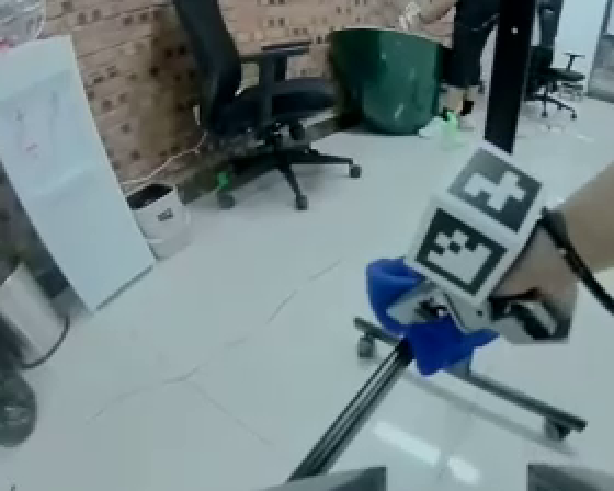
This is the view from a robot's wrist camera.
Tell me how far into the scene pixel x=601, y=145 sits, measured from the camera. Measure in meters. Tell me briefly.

The distance between the lens and pixel x=601, y=145 is 1.84m.

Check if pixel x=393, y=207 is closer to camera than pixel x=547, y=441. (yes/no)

No.

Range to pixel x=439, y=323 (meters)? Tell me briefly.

Measured from the camera, pixel x=439, y=323 is 0.28m away.

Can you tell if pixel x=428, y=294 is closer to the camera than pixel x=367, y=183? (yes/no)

Yes.

